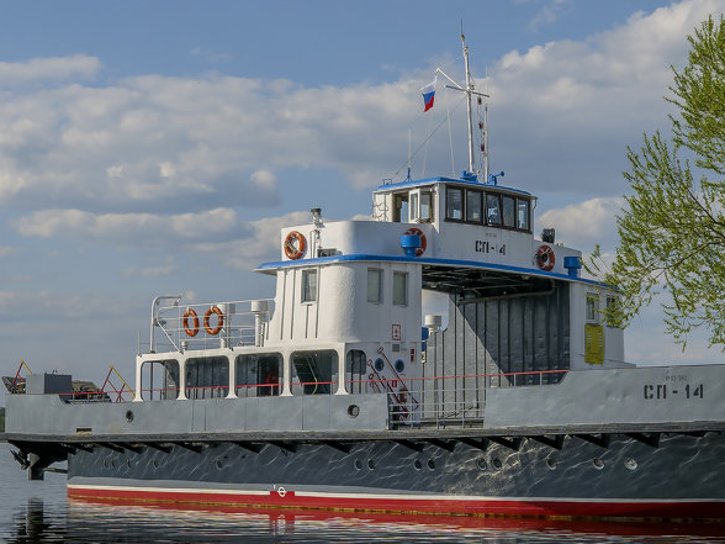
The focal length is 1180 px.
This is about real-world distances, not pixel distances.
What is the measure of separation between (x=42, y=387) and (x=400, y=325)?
12368 millimetres

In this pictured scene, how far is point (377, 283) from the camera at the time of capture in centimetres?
2420

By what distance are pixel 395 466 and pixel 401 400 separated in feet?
6.10

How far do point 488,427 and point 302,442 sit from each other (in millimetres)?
4858

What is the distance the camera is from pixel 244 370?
2692cm

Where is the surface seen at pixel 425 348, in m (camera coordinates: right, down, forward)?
(1.52, 1.82, 28.06)

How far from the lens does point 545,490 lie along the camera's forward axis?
2026cm

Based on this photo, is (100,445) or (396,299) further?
(100,445)

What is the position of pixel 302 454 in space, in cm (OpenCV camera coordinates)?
(-122, 376, 2434)

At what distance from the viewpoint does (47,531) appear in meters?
22.0

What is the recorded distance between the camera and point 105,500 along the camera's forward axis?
2934cm

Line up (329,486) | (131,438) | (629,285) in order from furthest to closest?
1. (131,438)
2. (329,486)
3. (629,285)

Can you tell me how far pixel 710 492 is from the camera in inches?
734

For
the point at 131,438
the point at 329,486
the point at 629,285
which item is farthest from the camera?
the point at 131,438

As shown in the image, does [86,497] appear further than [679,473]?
Yes

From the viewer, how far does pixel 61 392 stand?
105 ft

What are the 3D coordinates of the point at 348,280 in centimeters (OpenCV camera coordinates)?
(-28, 18, 2413)

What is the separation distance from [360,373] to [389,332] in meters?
1.02

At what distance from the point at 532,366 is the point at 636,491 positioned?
653 centimetres

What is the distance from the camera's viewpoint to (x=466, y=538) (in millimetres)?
18231

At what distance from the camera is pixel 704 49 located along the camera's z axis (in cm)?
1867

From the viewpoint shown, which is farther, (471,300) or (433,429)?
(471,300)

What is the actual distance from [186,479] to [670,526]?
12056 millimetres
